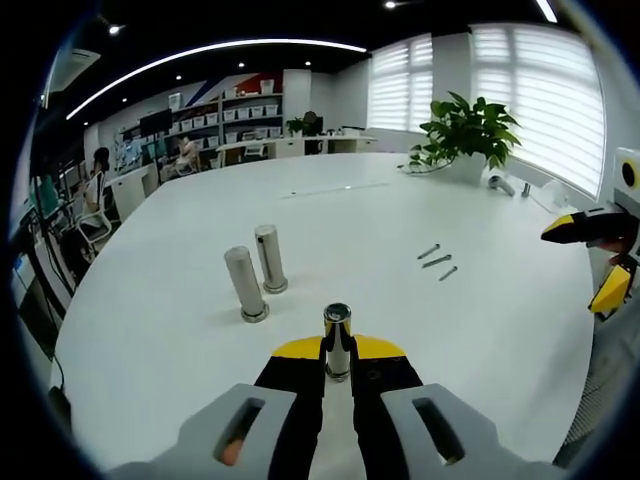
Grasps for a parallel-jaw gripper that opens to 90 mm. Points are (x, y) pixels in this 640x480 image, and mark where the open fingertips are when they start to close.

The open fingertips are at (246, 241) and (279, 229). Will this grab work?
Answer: No

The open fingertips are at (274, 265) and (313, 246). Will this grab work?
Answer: No

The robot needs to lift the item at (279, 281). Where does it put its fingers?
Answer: [[249, 267], [289, 250]]

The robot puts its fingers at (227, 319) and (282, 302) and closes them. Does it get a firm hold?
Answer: No

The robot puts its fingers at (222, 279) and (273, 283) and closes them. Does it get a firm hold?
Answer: Yes

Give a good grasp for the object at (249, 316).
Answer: [[221, 291], [269, 276]]

